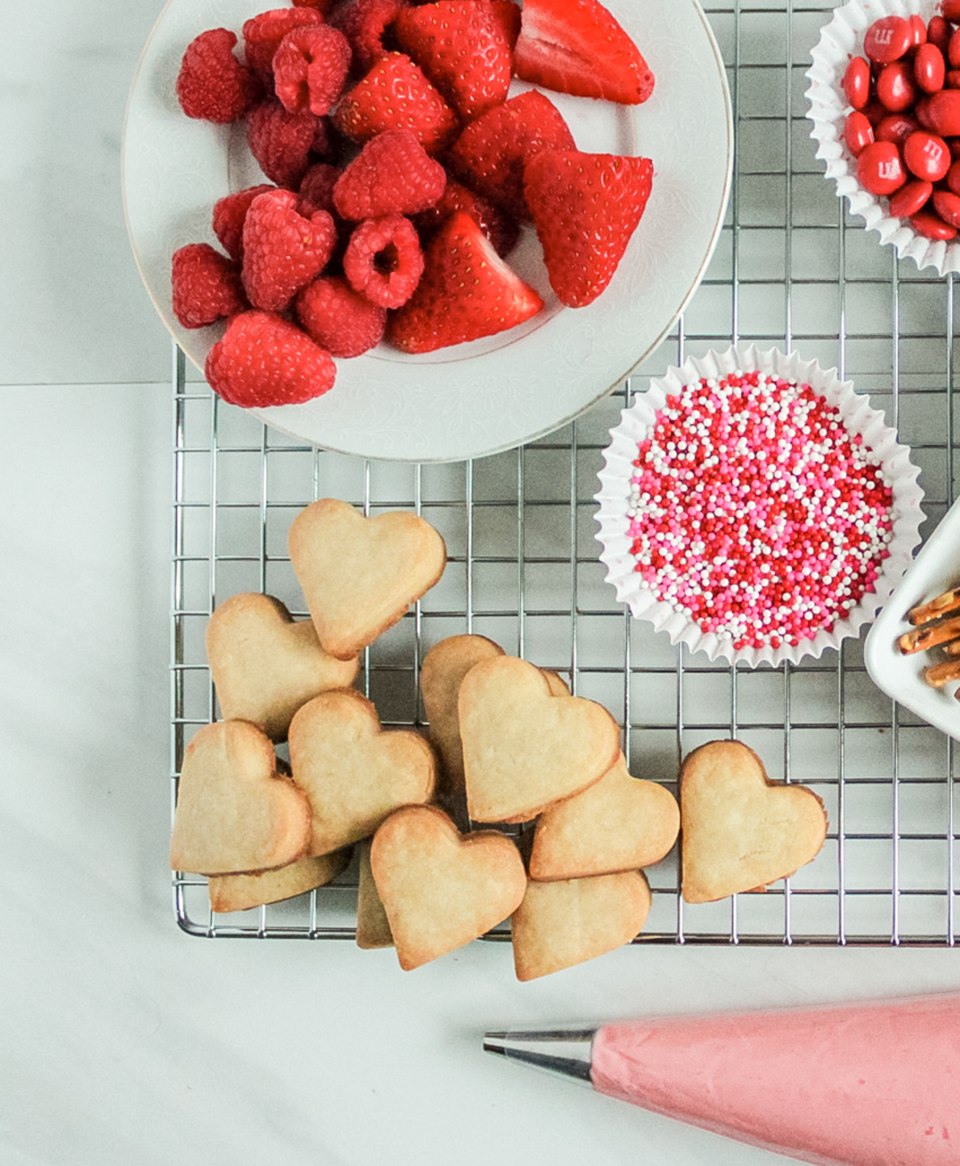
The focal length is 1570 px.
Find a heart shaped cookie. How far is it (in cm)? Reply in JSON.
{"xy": [362, 569], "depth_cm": 34.5}
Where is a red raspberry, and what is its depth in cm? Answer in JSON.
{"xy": [267, 362], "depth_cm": 32.6}
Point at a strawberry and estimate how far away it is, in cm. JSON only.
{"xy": [585, 216], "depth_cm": 32.0}
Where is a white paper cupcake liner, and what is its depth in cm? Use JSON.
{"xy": [853, 422], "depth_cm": 35.1}
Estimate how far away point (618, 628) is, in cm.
37.2
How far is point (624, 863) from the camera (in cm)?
34.7
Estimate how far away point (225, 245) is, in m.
0.336
